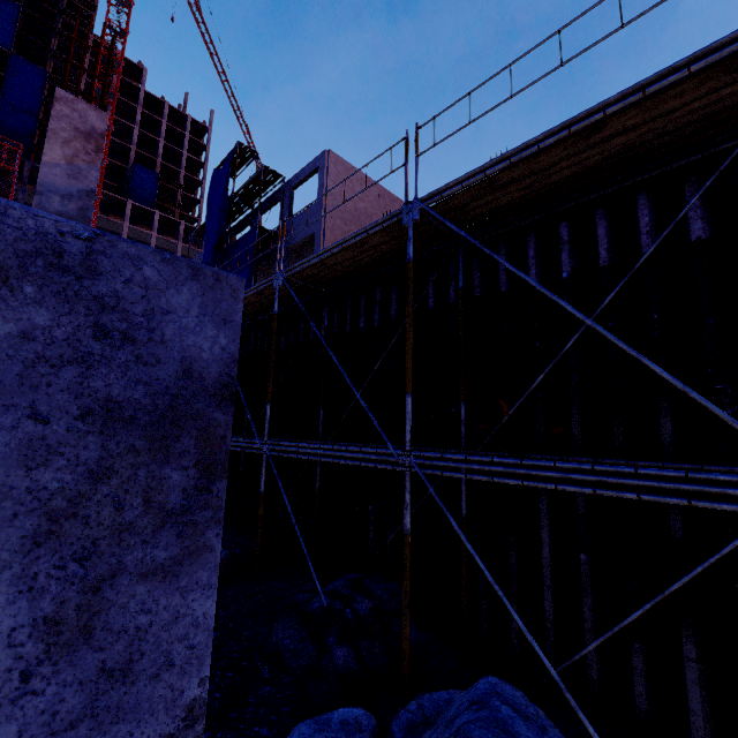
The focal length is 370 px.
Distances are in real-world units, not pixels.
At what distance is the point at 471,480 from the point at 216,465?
5.96m

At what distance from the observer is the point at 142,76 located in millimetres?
66062

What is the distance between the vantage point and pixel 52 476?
85 cm

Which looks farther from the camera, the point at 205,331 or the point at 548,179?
the point at 548,179

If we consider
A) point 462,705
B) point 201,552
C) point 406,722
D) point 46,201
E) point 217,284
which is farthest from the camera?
point 46,201

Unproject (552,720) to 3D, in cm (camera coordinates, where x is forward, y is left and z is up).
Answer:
(442, -220, -421)

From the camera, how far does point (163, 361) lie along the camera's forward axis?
1.04 metres

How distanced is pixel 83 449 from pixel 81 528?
187 millimetres

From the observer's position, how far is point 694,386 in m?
4.48

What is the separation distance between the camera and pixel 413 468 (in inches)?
203

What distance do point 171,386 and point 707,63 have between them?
5.29 meters

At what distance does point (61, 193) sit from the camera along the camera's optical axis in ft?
16.2

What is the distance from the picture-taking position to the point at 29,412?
84 cm

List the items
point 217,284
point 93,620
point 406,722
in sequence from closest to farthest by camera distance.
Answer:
1. point 93,620
2. point 217,284
3. point 406,722

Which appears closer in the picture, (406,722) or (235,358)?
(235,358)

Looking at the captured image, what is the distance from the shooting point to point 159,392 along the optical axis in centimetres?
103

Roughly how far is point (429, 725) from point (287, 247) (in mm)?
22248

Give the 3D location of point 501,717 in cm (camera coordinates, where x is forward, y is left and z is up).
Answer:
(252, -90, -238)

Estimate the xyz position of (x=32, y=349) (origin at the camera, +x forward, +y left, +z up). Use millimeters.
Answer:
(851, 775, 44)

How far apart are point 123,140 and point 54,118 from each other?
82.6m

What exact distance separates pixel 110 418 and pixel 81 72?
7089 millimetres

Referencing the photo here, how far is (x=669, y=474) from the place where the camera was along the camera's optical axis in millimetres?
3201

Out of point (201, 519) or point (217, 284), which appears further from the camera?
point (217, 284)
